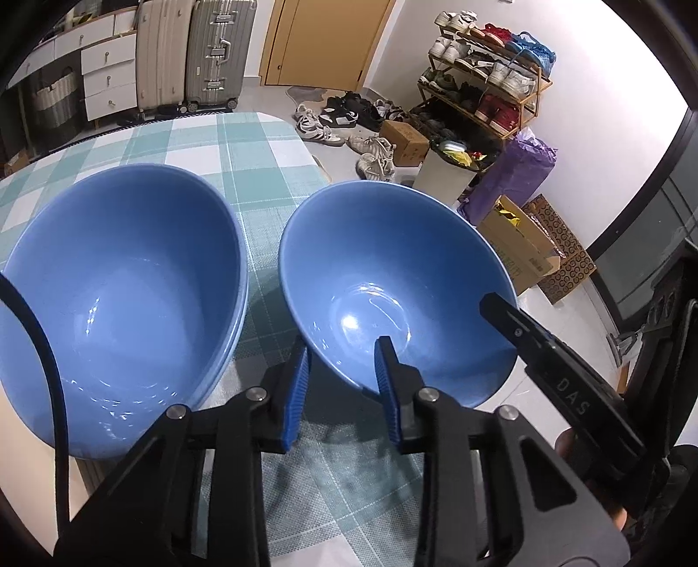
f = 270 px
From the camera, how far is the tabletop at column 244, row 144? 38.0 centimeters
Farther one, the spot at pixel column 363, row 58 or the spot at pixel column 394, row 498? the spot at pixel column 363, row 58
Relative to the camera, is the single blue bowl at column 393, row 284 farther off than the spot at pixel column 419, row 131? no
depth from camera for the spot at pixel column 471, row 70 111.7 centimeters
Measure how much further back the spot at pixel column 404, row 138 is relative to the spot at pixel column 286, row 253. 135.4 centimeters
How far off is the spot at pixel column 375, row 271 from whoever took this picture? 21.7 centimeters
